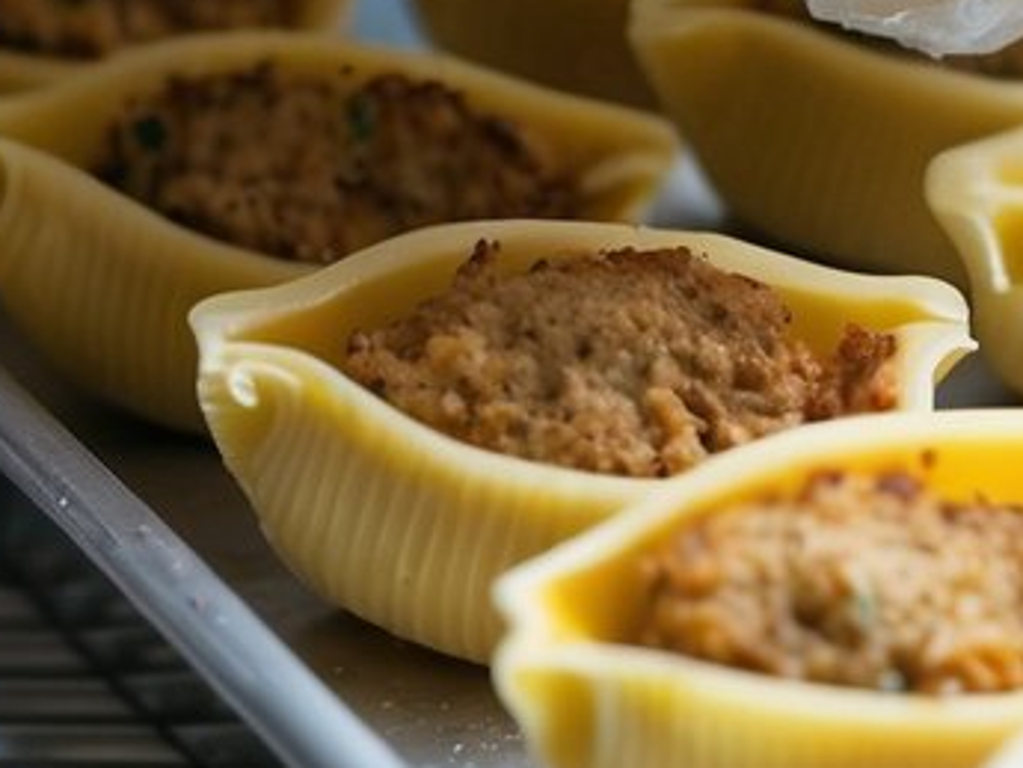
Q1. How much length does the browned meat filling at <618, 360> have (millimeters)?
A1. 51

Q2. Q: distance between the pale yellow pasta shell at <434, 487> and the browned meat filling at <618, 360> (millimeters)?
A2. 23

Q3. From end to end, how long is the pale yellow pasta shell at <434, 487> (millimeters)?
A3. 69

Q4. depth from camera for the browned meat filling at <618, 360>
(Unit: millimeters)
A4. 603

